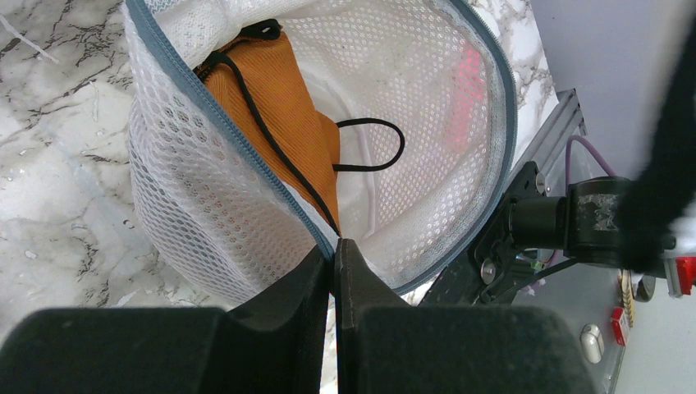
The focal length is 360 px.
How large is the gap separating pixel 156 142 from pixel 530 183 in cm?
48.7

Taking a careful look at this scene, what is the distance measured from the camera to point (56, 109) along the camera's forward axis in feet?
0.553

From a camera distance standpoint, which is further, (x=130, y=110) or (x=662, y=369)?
(x=662, y=369)

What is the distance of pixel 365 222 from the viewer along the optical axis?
0.907 feet

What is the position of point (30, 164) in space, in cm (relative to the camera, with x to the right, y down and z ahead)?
(-14.8, -1.7, 16.2)

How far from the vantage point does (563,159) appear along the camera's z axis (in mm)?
578

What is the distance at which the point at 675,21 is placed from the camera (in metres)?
0.473

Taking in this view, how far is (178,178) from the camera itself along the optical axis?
12.3 centimetres

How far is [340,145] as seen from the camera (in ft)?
0.889

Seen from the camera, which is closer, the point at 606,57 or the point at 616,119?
the point at 606,57

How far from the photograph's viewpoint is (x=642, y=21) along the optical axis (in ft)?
1.611

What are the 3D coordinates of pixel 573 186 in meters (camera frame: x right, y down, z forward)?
(0.238, -0.016, 0.379)

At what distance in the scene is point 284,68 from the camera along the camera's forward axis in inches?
8.05

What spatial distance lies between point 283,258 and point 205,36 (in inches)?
4.03

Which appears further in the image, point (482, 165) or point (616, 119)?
point (616, 119)

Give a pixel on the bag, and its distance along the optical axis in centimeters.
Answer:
[188, 189], 12.6 centimeters

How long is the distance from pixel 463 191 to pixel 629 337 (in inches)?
34.03

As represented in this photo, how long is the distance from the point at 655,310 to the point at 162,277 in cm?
176.8
